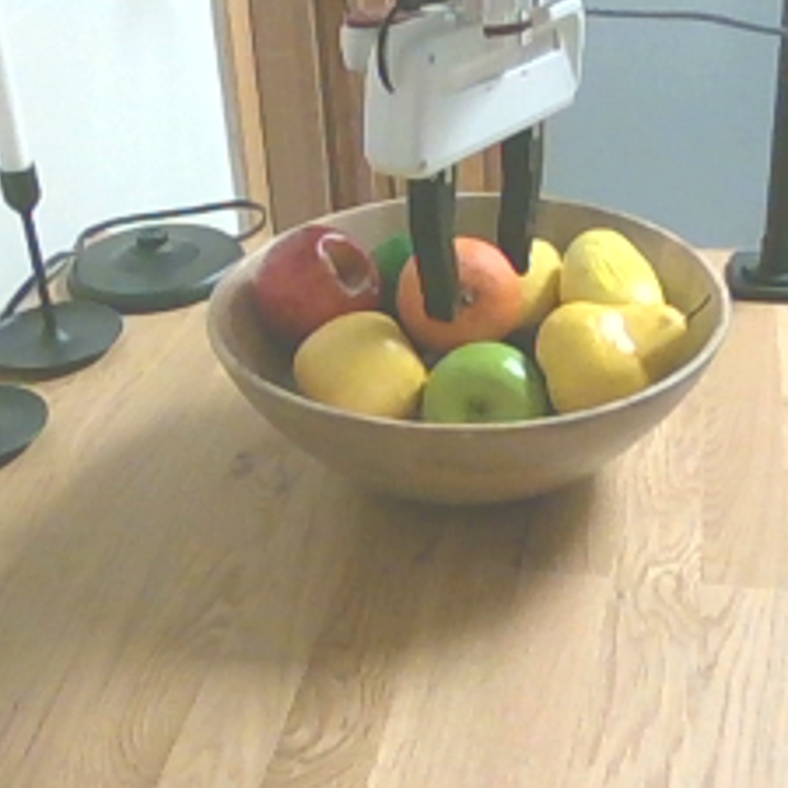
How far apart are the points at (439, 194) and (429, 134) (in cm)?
4.8
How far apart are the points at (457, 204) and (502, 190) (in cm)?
8.7
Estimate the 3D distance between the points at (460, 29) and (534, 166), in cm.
14.4
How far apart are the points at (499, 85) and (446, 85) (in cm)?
5.5
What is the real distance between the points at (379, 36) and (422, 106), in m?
0.043
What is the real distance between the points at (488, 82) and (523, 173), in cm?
9.2
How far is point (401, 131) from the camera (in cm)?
72.6
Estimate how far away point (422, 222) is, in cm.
79.3
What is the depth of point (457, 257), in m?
0.804
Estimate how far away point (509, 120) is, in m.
0.809
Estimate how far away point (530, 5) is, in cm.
75.3
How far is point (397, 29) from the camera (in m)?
0.716
